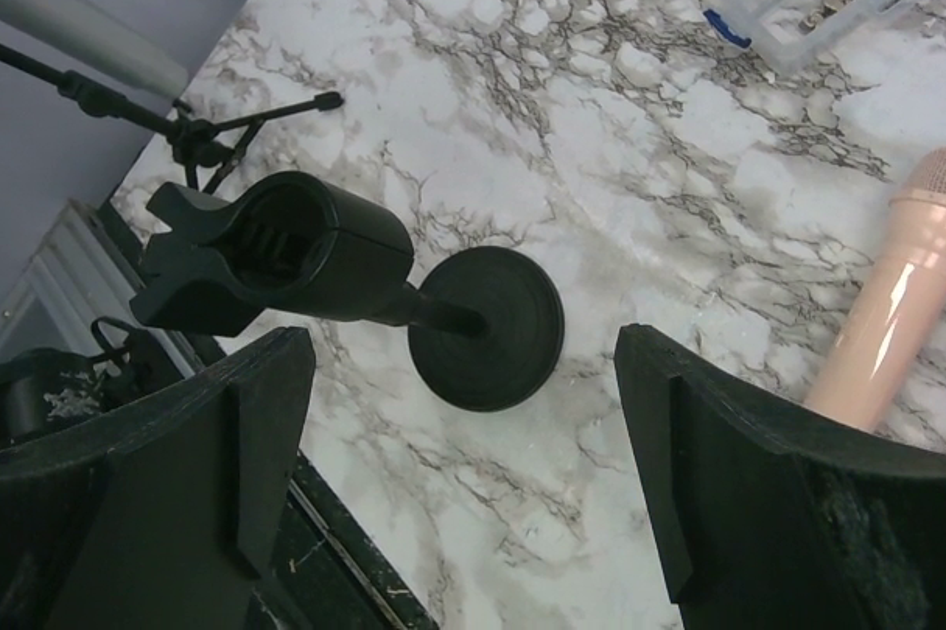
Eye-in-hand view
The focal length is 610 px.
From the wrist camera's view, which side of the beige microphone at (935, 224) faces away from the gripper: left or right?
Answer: Right
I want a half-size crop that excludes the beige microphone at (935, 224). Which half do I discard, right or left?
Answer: Right
